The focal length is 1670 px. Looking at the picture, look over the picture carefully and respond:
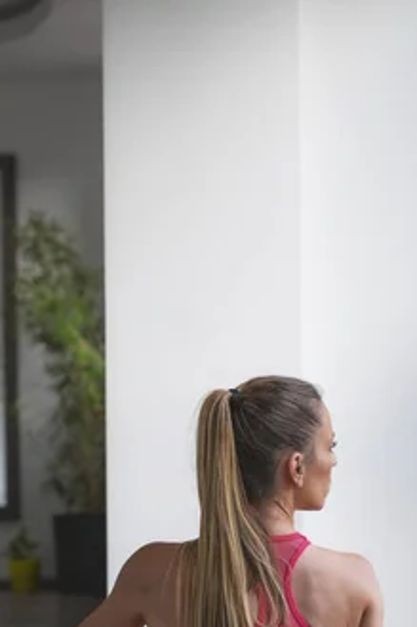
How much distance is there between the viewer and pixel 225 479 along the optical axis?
232cm

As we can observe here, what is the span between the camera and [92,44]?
7.61 m

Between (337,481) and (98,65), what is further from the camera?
(98,65)

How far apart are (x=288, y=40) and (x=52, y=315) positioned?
3.87 metres

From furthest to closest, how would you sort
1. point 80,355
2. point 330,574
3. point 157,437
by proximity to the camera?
1. point 80,355
2. point 157,437
3. point 330,574

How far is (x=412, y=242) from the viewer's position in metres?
3.88

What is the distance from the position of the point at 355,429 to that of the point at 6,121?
4.81m

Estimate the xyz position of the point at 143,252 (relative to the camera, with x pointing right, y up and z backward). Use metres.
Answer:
(-0.15, 0.14, -3.79)

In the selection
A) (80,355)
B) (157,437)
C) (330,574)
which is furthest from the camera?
(80,355)

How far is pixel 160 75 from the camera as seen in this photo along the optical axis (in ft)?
12.5

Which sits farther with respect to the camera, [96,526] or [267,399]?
[96,526]

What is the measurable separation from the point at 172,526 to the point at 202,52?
3.53 ft

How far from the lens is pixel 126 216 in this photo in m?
3.80

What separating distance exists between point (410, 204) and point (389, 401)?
46cm

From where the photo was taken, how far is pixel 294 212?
3.79 metres

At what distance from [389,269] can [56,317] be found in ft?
12.5

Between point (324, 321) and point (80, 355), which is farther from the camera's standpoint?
point (80, 355)

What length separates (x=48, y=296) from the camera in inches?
299

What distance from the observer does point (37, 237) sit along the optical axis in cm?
790

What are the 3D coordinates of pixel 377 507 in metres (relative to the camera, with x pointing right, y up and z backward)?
(0.39, -0.45, -3.84)

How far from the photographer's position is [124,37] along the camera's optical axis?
3.82 metres

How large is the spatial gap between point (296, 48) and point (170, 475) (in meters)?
1.01

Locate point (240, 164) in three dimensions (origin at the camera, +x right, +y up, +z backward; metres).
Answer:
(0.07, 0.34, -3.80)
